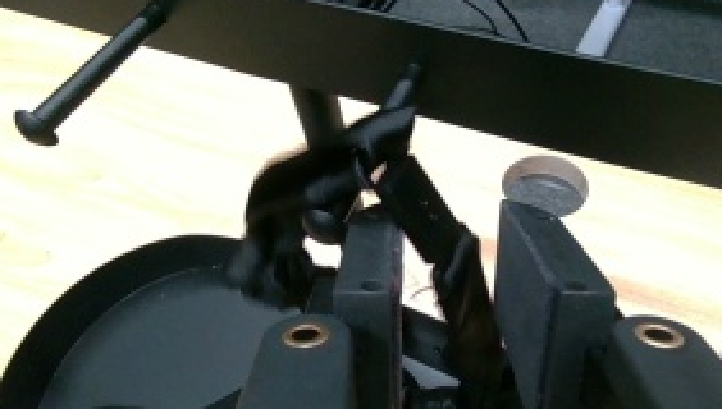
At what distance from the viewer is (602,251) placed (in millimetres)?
288

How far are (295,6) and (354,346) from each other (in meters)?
0.073

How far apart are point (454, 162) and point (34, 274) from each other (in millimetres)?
258

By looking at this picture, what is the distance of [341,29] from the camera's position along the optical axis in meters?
0.114

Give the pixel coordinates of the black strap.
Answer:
(426, 223)

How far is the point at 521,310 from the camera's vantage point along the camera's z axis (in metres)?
0.087

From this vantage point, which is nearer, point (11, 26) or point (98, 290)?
point (98, 290)

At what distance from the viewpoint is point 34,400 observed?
0.276 metres

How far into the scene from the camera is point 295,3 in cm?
11.4

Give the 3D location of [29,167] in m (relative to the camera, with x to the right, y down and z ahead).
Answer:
(-0.227, -0.025, 0.401)

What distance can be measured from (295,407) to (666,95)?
79 millimetres

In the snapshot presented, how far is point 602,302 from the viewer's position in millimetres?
72

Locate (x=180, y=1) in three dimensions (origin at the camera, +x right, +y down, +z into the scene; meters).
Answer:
(-0.040, -0.045, 0.129)

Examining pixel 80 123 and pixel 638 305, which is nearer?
pixel 638 305

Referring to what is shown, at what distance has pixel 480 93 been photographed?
110 mm

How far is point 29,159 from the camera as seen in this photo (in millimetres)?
406

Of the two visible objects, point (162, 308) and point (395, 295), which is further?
point (162, 308)

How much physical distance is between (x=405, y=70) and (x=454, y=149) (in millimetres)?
246

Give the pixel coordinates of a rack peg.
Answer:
[400, 88]
